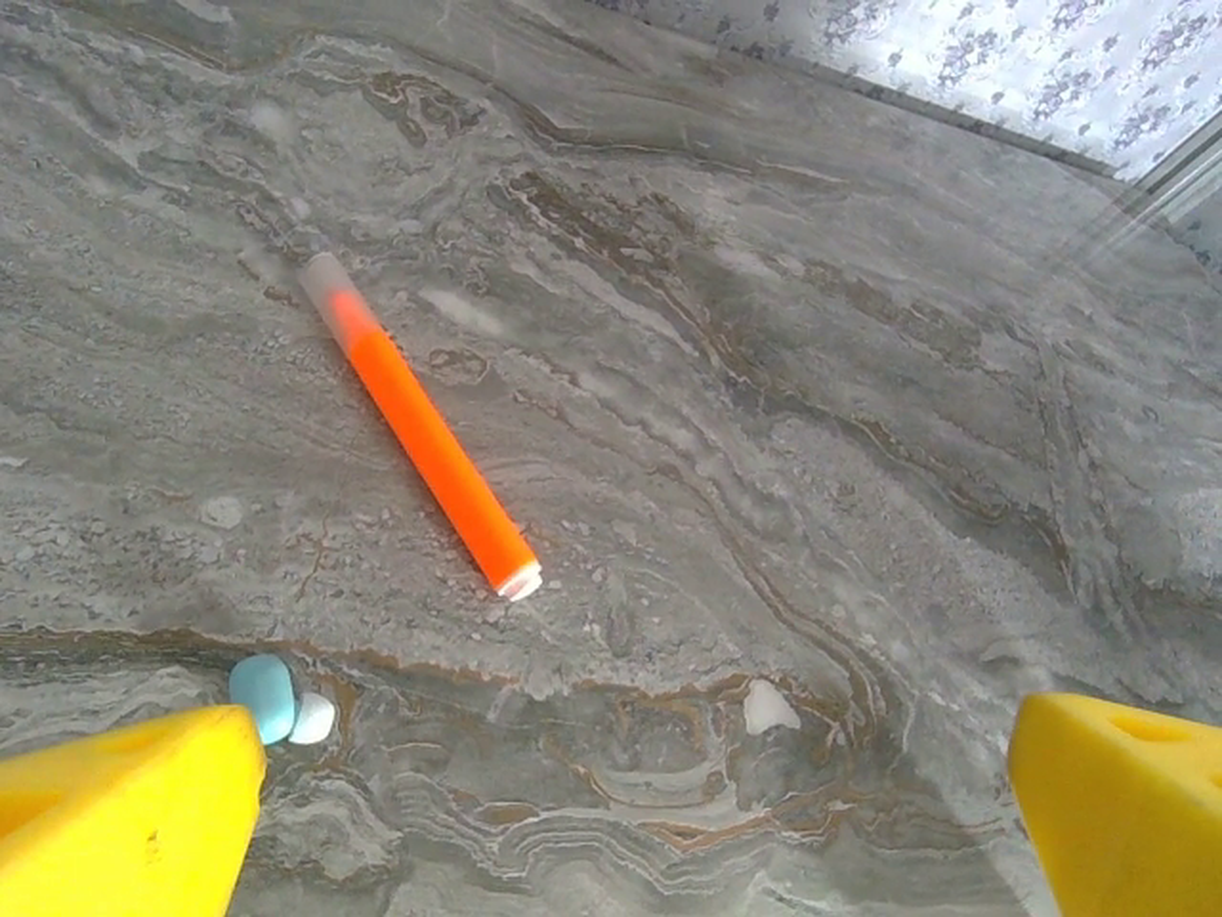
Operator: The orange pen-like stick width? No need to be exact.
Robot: Somewhere near 16 millimeters.
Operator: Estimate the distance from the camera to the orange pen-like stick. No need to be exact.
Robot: That's 235 millimeters.
